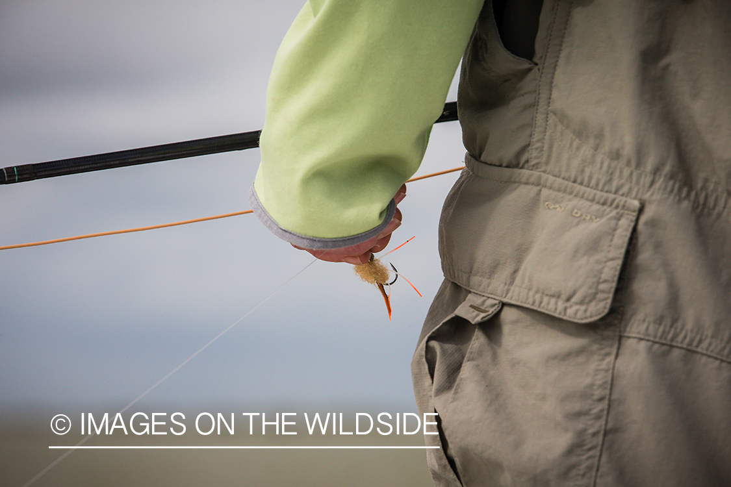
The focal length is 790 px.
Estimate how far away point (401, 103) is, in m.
0.657
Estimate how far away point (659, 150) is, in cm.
61.6
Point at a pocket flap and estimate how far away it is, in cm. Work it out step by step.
Location: (536, 239)
Edge pixels: (442, 215), (620, 263)
Apparent span = √((620 - 442)² + (263 - 215)²) = 184 px
True span ≈ 15.5 cm
Distance from the camera = focal length · true span / apparent span = 790 · 15.5 / 184 = 66.5 cm
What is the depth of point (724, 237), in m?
0.619
